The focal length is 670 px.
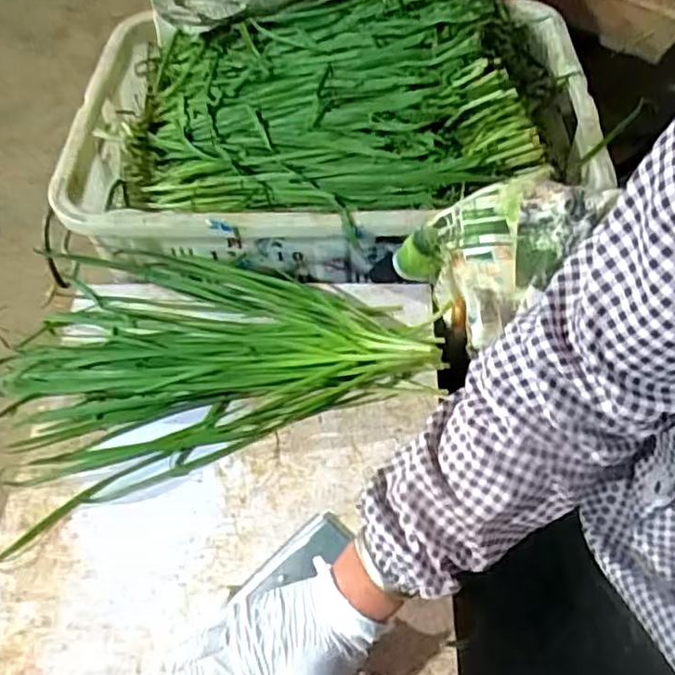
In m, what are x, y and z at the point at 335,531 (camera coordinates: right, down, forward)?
(-0.001, 0.172, 0.595)

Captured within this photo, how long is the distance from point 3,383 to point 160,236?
22.7 cm

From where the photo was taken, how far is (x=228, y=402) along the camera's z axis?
653 mm

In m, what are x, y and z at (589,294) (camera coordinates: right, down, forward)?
(0.142, -0.024, 0.371)

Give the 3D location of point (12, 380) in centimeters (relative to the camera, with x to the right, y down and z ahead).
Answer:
(-33.0, 4.3, 68.6)

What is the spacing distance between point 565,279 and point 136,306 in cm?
48.8

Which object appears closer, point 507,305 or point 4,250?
point 507,305

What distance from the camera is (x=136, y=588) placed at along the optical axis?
0.578 metres

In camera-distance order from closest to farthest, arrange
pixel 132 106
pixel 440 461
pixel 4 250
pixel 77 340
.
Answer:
1. pixel 440 461
2. pixel 77 340
3. pixel 132 106
4. pixel 4 250

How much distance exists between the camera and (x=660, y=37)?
1.268 meters

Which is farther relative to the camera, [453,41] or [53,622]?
[453,41]

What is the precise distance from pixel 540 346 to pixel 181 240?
49.9 centimetres

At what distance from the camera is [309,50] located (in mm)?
860

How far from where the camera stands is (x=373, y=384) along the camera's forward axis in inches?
26.59

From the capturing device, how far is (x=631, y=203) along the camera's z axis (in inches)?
13.56

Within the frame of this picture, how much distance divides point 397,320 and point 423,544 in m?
0.319

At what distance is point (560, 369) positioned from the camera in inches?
15.62

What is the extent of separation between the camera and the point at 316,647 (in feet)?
1.550

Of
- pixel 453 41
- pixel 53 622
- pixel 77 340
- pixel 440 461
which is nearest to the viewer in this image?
pixel 440 461

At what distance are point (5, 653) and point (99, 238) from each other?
16.84 inches

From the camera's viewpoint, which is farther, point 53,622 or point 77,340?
point 77,340

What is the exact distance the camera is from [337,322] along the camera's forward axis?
0.695 metres

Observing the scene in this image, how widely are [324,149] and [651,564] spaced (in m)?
0.559
